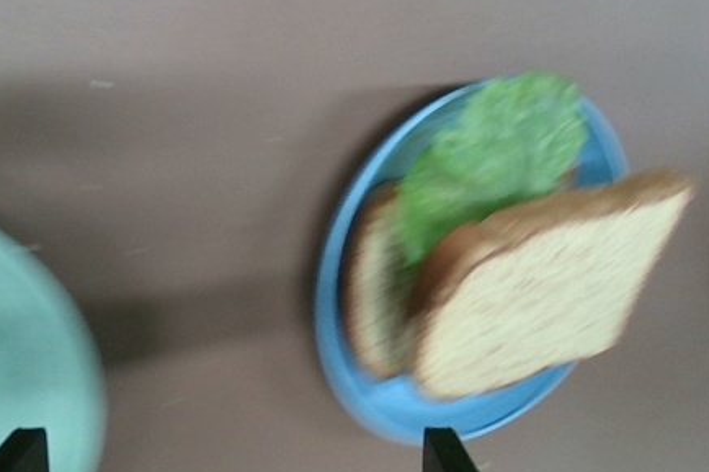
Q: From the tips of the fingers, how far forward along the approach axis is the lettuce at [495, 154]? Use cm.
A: 13.0
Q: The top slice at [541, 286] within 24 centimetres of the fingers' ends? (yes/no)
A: Yes
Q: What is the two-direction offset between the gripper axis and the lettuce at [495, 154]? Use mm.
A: 109 to the right, 72 up
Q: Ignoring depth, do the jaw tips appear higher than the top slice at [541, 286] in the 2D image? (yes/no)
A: No
